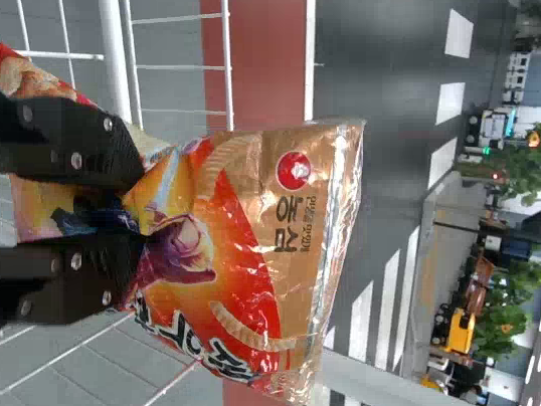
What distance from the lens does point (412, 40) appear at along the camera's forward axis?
3.846 m

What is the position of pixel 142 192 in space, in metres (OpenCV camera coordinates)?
(-0.053, -0.004, 0.164)

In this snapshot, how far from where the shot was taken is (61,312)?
127mm

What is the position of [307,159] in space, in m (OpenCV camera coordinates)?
(0.015, -0.018, 0.161)

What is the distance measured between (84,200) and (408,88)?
4258mm

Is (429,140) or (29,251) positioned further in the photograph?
(429,140)

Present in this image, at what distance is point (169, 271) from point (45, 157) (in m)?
0.068

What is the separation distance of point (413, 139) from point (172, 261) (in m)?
4.583

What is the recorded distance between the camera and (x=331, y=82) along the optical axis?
2791mm

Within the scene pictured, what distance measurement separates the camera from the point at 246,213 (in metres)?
0.162

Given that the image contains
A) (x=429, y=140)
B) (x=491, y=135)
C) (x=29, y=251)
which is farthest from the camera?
(x=491, y=135)

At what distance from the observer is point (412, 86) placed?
4.083 m

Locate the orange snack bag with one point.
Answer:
(255, 302)

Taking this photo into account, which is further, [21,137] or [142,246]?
[142,246]

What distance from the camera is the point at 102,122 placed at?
0.145m

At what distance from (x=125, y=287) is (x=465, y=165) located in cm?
736.3

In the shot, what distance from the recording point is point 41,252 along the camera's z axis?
0.395 ft

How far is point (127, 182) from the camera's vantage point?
0.161m
